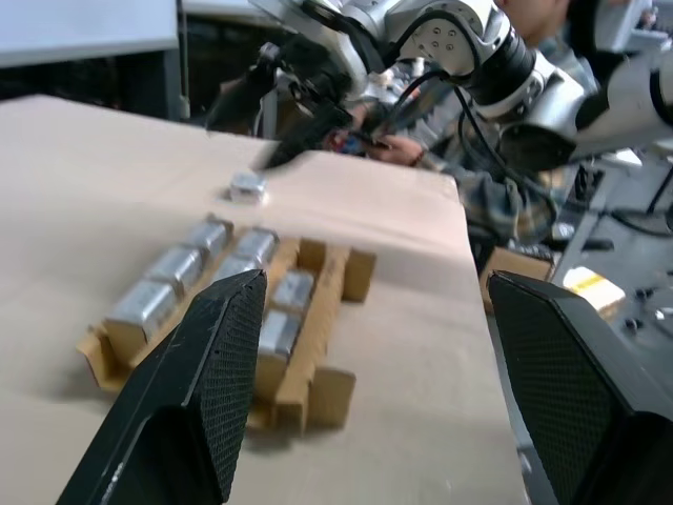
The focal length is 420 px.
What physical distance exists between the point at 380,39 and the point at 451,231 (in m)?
0.27

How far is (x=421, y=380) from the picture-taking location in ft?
0.98

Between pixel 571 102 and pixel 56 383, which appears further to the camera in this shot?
pixel 571 102

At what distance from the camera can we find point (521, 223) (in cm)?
82.4

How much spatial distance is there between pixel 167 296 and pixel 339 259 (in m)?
0.14

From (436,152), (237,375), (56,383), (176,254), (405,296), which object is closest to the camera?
(237,375)

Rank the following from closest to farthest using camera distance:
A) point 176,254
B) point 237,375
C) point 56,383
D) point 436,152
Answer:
point 237,375 < point 56,383 < point 176,254 < point 436,152

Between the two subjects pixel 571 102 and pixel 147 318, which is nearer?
pixel 147 318

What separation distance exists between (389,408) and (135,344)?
0.17m

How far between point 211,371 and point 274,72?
32.2 cm

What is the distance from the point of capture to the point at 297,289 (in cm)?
29.9

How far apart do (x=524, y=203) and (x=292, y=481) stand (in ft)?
2.47

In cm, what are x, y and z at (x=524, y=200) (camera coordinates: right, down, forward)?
(37.3, -10.7, 82.0)

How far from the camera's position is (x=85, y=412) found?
0.23 meters

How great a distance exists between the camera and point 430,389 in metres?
0.29

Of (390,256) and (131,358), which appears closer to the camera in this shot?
(131,358)

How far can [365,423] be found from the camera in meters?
0.26

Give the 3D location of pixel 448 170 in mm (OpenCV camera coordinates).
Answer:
(234, -175, 869)

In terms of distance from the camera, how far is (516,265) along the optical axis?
4.589ft

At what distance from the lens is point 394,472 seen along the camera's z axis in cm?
23.3

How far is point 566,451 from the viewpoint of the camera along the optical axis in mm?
69

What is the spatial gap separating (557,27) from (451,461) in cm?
91.9

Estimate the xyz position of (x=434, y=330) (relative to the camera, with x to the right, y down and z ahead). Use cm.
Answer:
(8.3, 6.5, 35.2)
